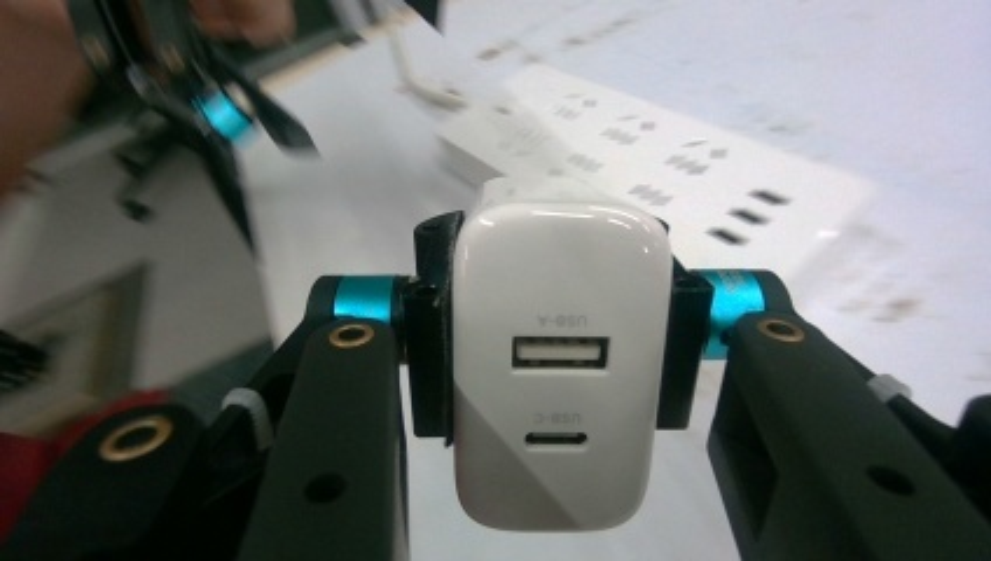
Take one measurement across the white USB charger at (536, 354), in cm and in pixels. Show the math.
Actual span ~ 3.4 cm
Opposite edges: (454, 354), (662, 354)
Apparent span = 662 - 454 = 208 px
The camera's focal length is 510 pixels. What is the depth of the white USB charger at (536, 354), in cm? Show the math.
Distance from the camera = focal length * actual span / apparent span = 510 * 3.4 / 208 = 8.3 cm
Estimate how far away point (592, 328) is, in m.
0.08
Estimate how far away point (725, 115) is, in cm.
29.6
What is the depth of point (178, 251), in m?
1.59
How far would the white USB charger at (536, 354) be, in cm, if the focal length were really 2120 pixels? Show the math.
Distance from the camera = focal length * actual span / apparent span = 2120 * 3.4 / 208 = 34.7 cm
